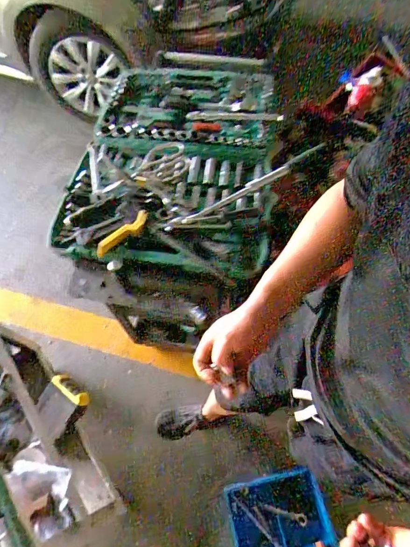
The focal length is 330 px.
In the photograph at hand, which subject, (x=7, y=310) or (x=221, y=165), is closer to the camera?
(x=221, y=165)

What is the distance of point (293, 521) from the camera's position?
0.999 meters

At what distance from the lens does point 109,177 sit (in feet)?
2.317

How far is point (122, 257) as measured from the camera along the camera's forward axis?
0.630 m

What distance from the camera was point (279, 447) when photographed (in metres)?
1.098

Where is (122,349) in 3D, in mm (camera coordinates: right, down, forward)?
(-322, 297, 1297)

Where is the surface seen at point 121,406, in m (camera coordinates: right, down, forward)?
(-0.301, 0.479, 1.197)

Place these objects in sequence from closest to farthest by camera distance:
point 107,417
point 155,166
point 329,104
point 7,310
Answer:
1. point 155,166
2. point 329,104
3. point 107,417
4. point 7,310

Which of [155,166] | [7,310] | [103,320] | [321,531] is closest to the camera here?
[155,166]

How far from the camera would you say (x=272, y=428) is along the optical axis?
3.671ft

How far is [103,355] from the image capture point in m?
1.287

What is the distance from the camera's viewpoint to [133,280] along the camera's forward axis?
657mm

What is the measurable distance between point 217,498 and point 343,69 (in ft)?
4.173

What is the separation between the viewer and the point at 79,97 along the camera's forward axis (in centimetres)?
152.9

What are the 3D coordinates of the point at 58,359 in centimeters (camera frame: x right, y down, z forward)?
(-54.4, 31.9, 123.4)

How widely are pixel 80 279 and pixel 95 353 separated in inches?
25.85

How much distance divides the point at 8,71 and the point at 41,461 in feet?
5.190

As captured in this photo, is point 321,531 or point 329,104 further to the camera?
point 321,531

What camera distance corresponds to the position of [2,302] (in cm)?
157.2

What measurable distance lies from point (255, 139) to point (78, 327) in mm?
1068

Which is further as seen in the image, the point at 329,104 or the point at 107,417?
the point at 107,417

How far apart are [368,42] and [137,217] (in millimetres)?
739

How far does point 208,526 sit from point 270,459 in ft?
0.879
